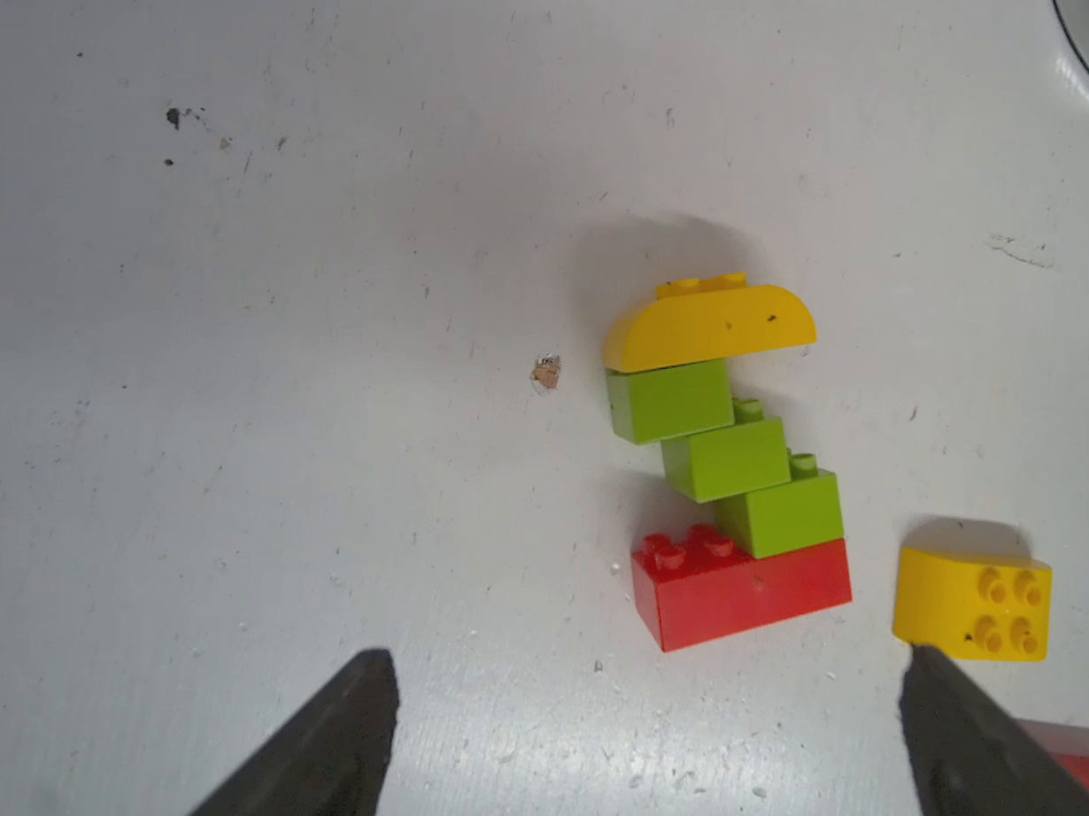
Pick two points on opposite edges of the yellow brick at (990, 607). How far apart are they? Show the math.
True size: about 5.6 cm
Opposite edges: (896, 600), (1049, 613)
Apparent size = sqrt((1049 - 896)^2 + (613 - 600)^2) = 154 px
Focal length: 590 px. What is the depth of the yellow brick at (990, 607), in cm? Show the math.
Distance = focal length * true size / apparent size = 590 * 5.6 / 154 = 21.5 cm
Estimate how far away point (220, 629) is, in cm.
17.4
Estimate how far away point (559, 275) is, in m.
0.21
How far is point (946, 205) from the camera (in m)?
0.25
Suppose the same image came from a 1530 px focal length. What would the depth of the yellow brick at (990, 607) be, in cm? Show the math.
Distance = focal length * true size / apparent size = 1530 * 5.6 / 154 = 55.6 cm
